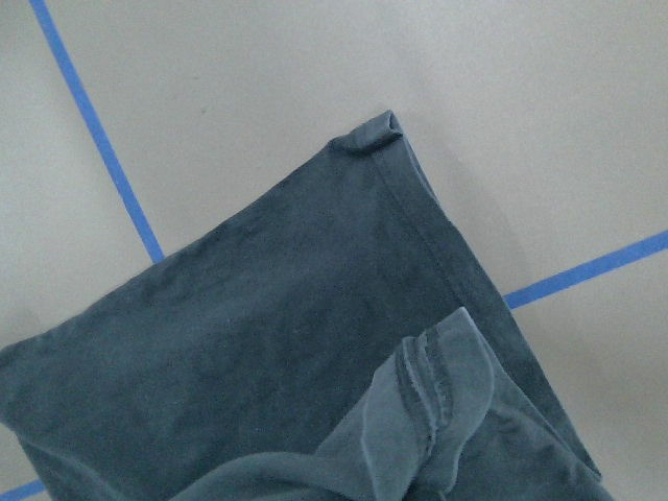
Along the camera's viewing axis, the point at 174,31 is 11.9 in out.
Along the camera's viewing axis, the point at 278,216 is 11.8 in out.
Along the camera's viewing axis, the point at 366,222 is 11.4 in out.
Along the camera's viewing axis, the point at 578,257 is 10.9 in out.
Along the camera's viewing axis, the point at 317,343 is 12.0 in out.
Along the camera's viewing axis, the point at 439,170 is 11.2 in out.
